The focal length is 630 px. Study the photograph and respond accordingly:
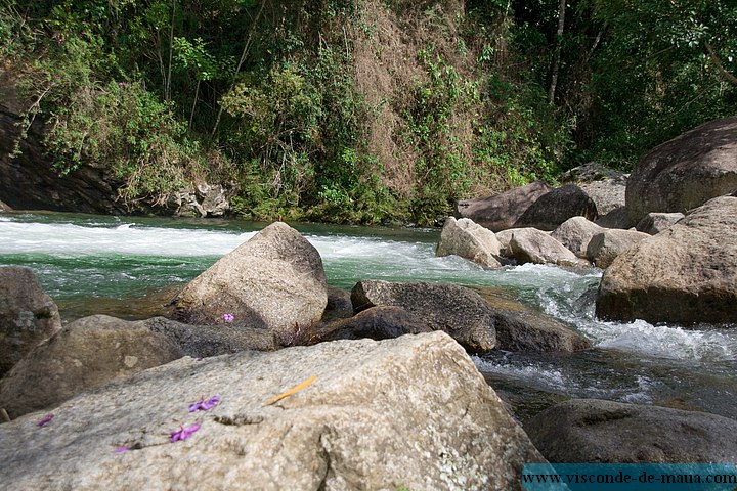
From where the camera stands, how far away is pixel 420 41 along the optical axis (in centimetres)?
1775

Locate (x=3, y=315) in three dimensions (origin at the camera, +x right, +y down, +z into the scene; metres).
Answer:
(-1.99, 0.38, 3.47)

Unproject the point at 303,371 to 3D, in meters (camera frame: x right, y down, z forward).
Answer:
(-0.19, 0.36, 1.82)

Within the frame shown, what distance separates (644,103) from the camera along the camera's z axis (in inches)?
735

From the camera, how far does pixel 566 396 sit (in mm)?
3799

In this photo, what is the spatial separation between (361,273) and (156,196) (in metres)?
8.11

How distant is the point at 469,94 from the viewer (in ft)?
58.8

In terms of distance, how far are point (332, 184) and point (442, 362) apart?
1396cm

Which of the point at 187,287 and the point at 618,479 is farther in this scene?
the point at 187,287

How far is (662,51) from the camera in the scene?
1358 centimetres

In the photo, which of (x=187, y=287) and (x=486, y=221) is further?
(x=486, y=221)

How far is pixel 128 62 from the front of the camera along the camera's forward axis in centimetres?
1551

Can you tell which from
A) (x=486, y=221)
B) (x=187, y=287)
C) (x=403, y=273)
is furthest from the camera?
(x=486, y=221)

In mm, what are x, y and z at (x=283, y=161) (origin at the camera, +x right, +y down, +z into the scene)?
(-2144, -2118, 15922)

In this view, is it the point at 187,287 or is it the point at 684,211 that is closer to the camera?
the point at 187,287

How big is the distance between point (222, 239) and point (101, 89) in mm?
6521

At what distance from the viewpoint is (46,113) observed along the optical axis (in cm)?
1376

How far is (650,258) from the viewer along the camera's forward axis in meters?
5.58

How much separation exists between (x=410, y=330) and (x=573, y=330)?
1.62 m

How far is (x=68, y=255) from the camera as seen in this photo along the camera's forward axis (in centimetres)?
796

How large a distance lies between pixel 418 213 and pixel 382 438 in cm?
1404

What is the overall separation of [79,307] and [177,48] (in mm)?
11290

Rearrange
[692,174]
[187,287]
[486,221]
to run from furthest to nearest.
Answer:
[486,221] > [692,174] > [187,287]
